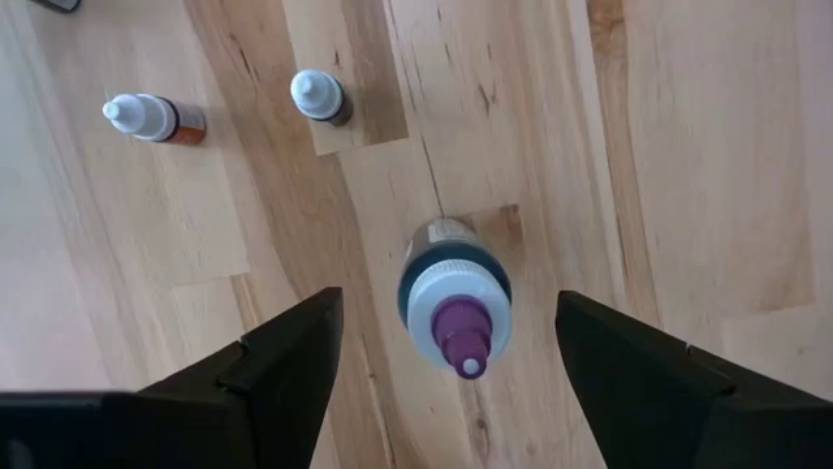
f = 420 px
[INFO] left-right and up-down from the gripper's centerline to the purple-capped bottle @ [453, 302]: 0.2 cm left / 0.6 cm up
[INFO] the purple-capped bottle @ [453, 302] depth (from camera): 10.1 cm
